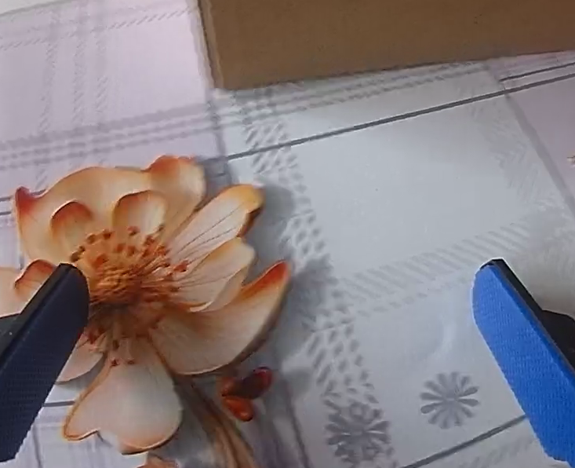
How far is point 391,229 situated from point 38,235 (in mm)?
101

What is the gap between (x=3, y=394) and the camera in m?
0.075

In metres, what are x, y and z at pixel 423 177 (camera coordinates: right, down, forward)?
(0.040, -0.016, 0.138)

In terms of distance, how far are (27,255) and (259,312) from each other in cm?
6.9

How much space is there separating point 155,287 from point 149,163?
0.130 ft

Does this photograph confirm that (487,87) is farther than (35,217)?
Yes

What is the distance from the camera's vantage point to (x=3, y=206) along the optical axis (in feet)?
0.438

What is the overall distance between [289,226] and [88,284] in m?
0.056

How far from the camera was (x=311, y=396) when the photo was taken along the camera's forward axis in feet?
0.371

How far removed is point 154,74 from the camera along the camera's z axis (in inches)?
6.13

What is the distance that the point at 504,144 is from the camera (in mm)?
142

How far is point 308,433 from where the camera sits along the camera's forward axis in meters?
0.109

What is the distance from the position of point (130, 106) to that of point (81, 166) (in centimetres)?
2.7

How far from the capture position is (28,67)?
159 millimetres

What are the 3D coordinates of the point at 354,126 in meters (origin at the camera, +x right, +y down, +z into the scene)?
(0.021, -0.033, 0.146)

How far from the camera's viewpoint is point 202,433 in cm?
10.8

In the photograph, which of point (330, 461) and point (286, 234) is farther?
point (286, 234)

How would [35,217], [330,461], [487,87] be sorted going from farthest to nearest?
[487,87]
[35,217]
[330,461]

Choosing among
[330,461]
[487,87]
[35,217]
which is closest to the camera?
[330,461]

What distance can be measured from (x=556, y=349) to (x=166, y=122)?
0.413 ft

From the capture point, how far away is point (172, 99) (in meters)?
0.151

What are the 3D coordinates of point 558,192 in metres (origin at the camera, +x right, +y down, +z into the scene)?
(0.085, -0.009, 0.134)

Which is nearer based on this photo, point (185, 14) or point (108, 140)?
point (108, 140)
